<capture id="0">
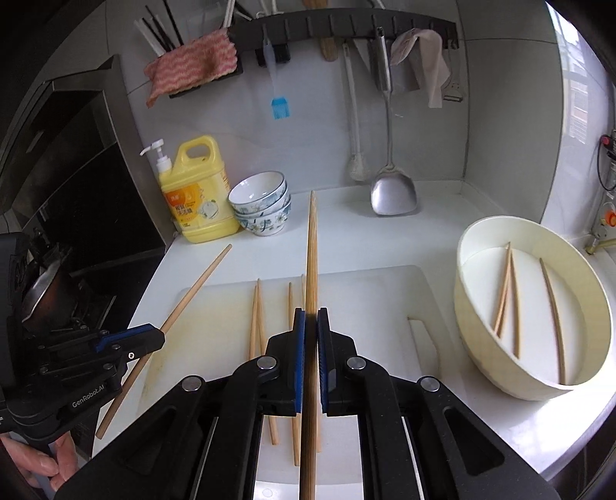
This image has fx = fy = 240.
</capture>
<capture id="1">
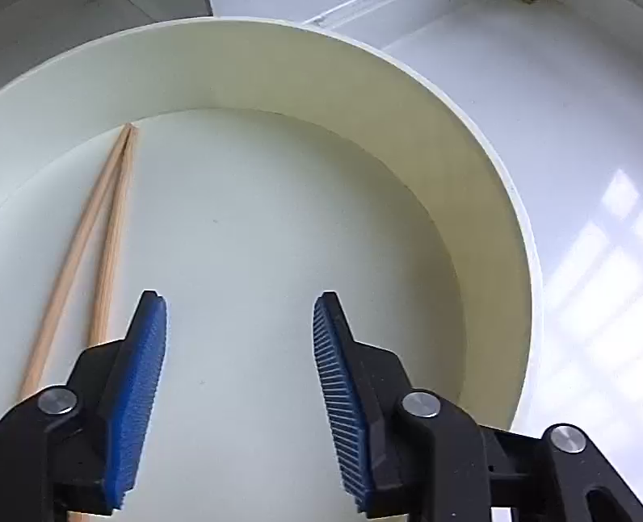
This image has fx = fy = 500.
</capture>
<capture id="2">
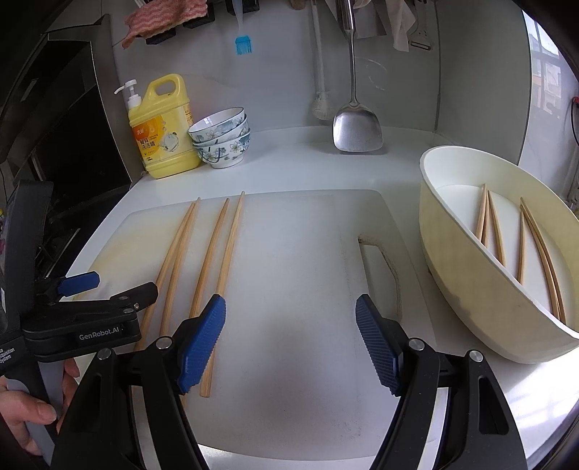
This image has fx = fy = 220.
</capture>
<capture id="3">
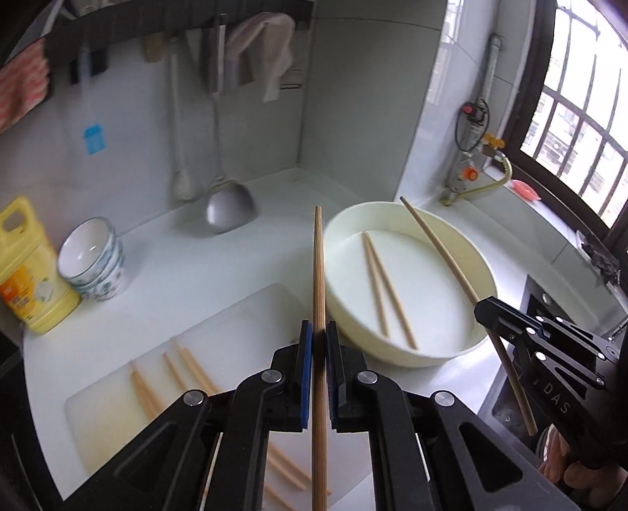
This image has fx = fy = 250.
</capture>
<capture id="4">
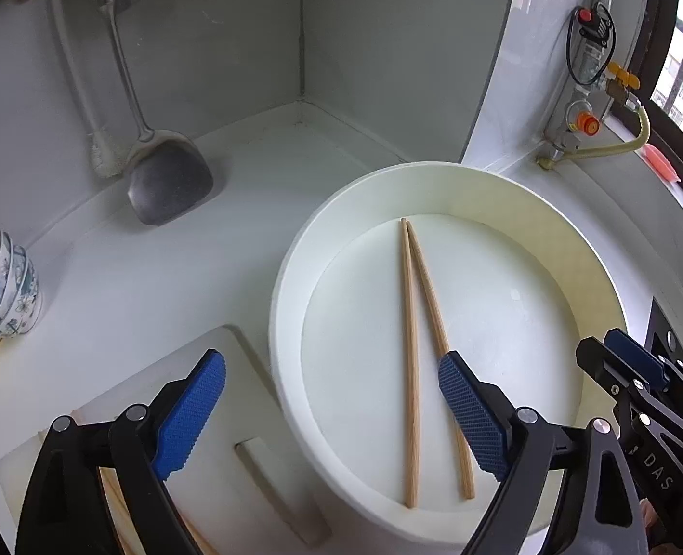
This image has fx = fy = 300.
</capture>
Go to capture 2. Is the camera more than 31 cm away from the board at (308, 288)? Nope
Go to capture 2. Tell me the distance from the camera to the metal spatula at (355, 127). Around 34.7 cm
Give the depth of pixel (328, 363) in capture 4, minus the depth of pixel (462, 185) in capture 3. -33.4 cm
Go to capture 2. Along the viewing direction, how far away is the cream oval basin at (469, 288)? Around 11.1 cm
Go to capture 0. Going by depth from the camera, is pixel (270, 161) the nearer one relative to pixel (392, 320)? Nope
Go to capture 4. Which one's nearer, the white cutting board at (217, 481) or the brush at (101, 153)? The white cutting board
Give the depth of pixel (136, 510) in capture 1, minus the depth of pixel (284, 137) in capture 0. -26.4 cm
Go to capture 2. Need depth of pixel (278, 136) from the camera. Around 43.8 cm
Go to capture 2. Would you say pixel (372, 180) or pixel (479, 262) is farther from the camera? Pixel (372, 180)
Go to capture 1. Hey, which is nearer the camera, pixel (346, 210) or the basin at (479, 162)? The basin at (479, 162)
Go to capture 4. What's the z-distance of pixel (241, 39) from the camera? Around 25.1 cm
